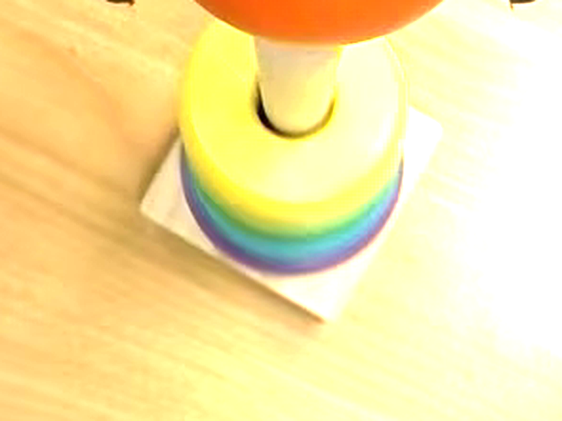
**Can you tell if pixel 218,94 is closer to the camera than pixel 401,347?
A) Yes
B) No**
A

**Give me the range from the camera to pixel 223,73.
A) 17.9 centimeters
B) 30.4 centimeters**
A

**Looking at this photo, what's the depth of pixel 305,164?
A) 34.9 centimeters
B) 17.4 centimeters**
B

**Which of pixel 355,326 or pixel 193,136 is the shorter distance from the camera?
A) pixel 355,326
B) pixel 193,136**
B

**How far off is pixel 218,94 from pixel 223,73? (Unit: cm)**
0.6 centimeters

